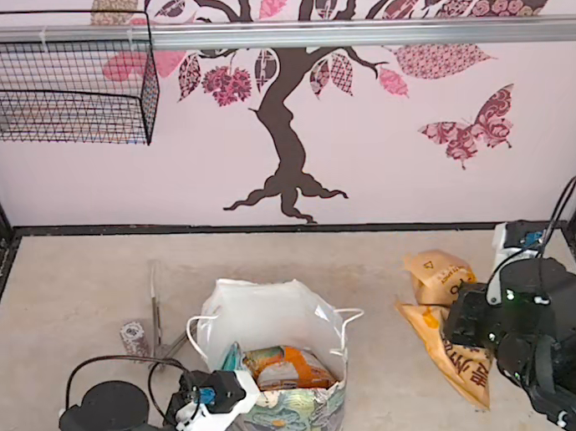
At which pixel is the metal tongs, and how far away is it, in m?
(155, 306), 1.094 m
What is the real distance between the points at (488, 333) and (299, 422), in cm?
25.6
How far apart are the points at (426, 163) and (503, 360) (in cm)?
65.9
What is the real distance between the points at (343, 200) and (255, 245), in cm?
20.3
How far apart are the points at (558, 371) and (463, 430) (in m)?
0.446
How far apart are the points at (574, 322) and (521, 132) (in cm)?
71.6
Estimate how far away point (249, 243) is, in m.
1.230
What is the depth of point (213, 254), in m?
1.211
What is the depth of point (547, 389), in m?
0.527
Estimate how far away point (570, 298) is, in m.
0.524
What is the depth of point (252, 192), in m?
1.228
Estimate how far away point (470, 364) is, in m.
0.715
